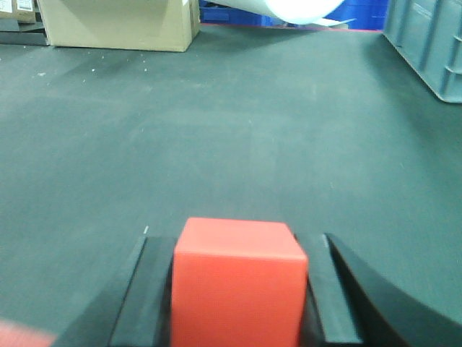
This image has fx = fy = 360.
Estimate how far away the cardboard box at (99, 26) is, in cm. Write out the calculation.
True size ≈ 48.2 cm
Endpoints: (45, 26), (198, 26)
Size in the image = 198 - 45 = 153 px
Depth = focal length × true size / size in the image = 360 × 48.2 / 153 = 113.4 cm
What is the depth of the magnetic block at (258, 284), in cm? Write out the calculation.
True size ≈ 3.2 cm
Endpoints: (172, 282), (305, 286)
Size in the image = √((305 - 172)² + (286 - 282)²) = 133 px
Depth = focal length × true size / size in the image = 360 × 3.2 / 133 = 8.7 cm
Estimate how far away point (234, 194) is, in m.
0.536
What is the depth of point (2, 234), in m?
0.472
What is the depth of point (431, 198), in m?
0.519
